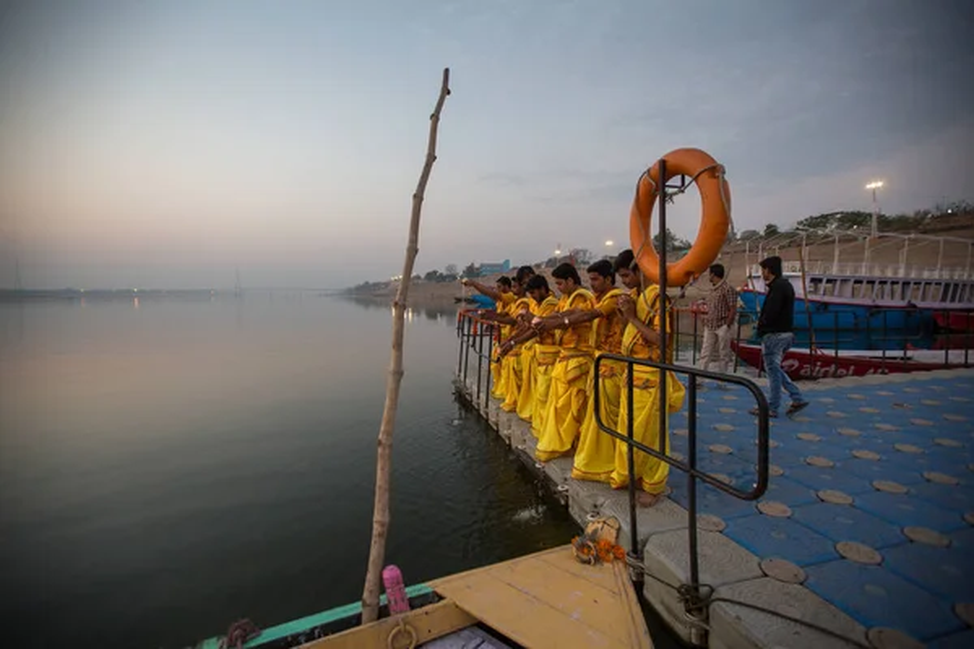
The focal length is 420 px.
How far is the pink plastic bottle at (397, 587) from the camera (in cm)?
202.3
